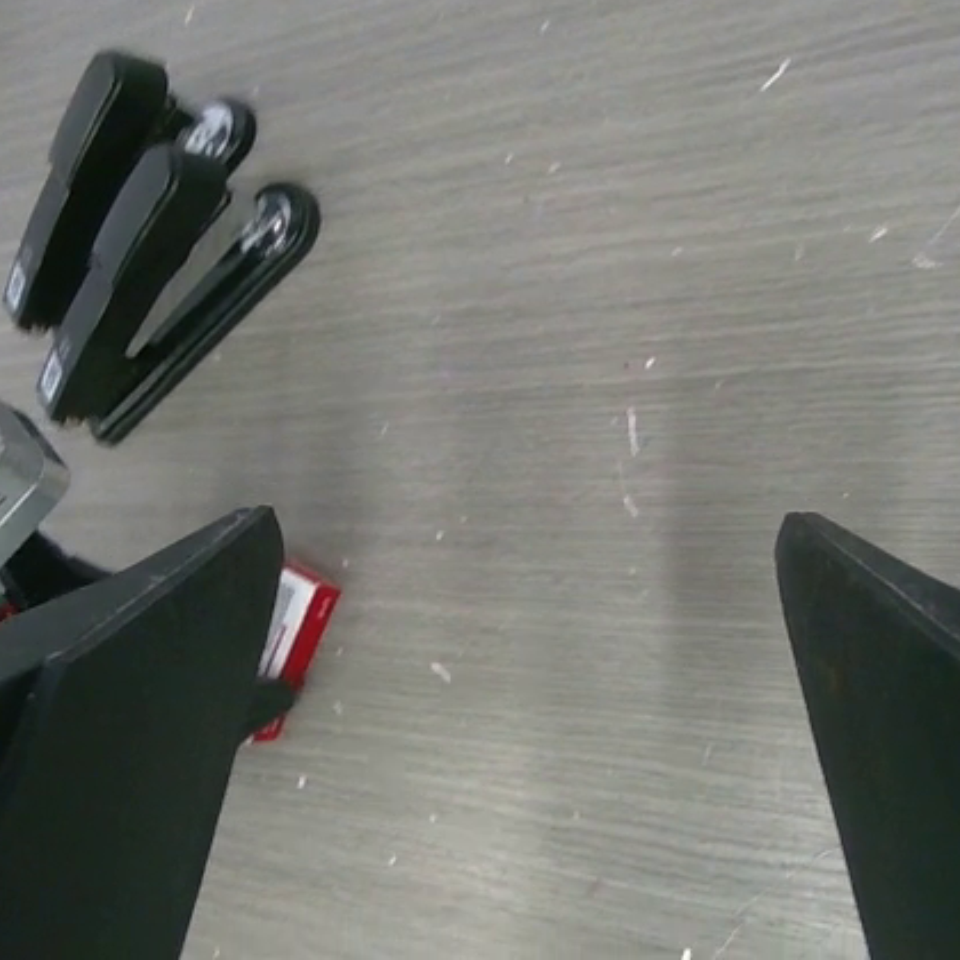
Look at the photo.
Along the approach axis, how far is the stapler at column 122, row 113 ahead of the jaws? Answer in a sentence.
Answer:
The axial distance from the jaws to the stapler at column 122, row 113 is 26.4 cm.
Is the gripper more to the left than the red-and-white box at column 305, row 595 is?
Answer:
no
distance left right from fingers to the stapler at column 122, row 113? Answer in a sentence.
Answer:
With respect to the gripper tips, the lateral displacement of the stapler at column 122, row 113 is 17.7 cm left.
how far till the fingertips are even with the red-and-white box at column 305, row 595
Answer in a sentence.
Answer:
Along the gripper's pointing direction, the red-and-white box at column 305, row 595 lies ahead of the fingertips by 9.1 cm.
